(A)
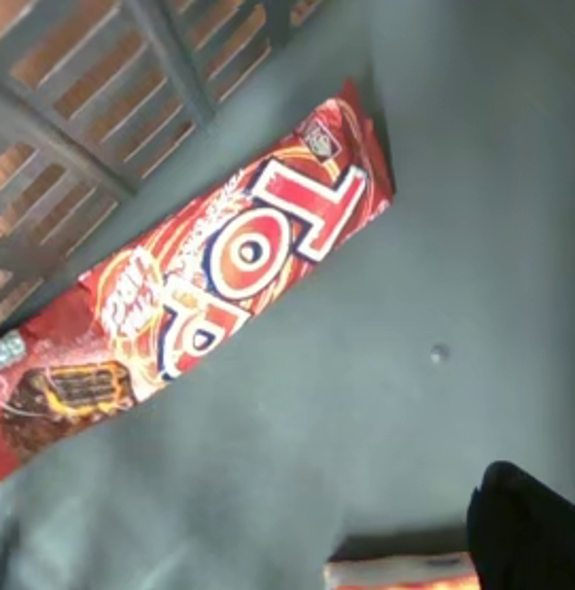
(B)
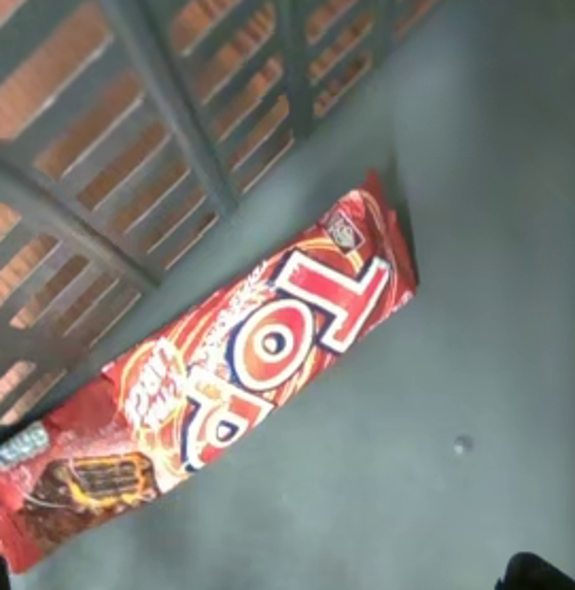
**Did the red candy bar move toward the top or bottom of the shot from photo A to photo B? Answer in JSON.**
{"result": "bottom"}

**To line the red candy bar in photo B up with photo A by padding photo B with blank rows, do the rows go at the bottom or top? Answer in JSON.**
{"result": "bottom"}

